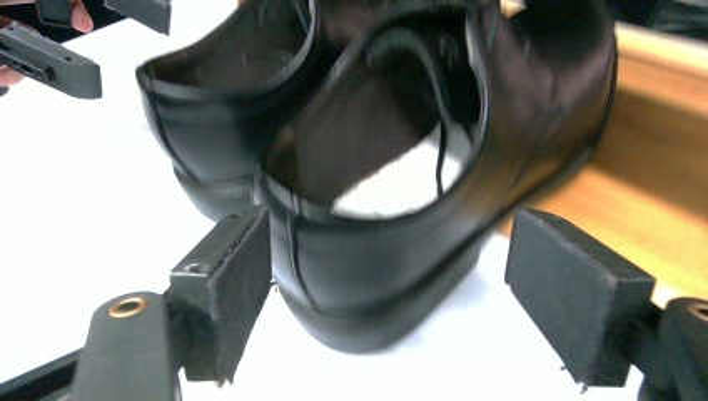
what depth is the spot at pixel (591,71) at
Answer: 18.8 centimeters.
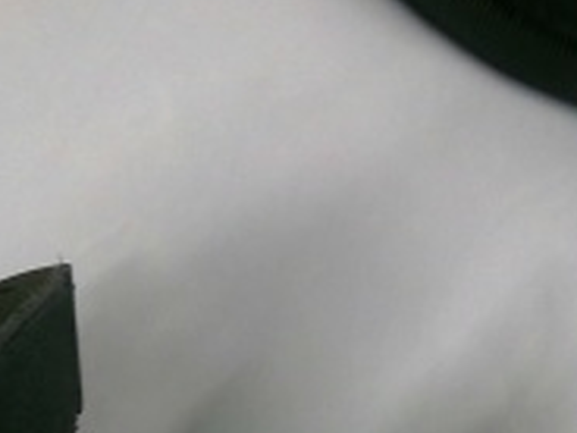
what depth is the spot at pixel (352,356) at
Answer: 13.6 centimeters.
